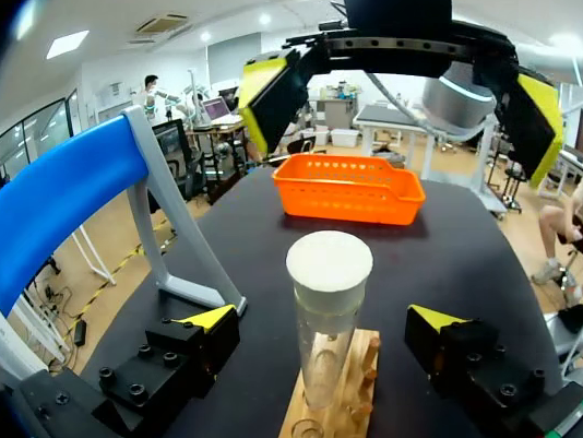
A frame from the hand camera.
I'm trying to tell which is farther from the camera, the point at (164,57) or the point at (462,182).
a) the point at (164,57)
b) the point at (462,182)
a
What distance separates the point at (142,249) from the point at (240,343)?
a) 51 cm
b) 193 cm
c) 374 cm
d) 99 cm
b
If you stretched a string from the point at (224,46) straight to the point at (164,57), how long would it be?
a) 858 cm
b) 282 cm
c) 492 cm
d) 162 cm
d
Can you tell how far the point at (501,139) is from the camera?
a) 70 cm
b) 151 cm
b
